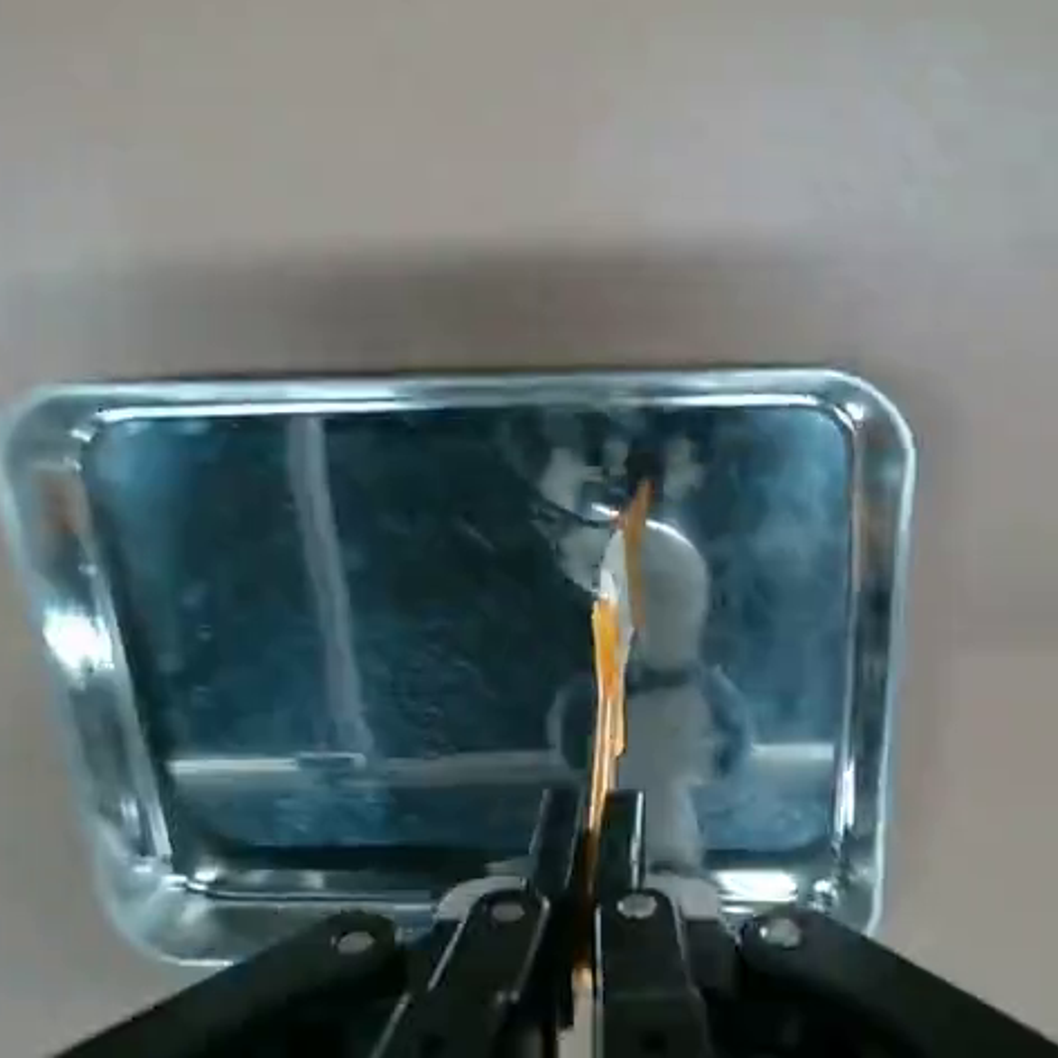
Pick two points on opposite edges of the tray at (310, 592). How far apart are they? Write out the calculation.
Actual size ≈ 27.1 cm
Opposite edges: (52, 675), (894, 657)
Size in the image = sqrt((894 - 52)^2 + (675 - 657)^2) = 842 px
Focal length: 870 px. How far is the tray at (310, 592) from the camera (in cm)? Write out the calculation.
Depth = focal length * actual size / size in the image = 870 * 27.1 / 842 = 28.0 cm
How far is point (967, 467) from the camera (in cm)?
26.4
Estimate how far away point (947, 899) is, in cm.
31.2
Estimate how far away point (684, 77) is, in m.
0.234
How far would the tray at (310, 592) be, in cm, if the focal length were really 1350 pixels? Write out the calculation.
Depth = focal length * actual size / size in the image = 1350 * 27.1 / 842 = 43.5 cm
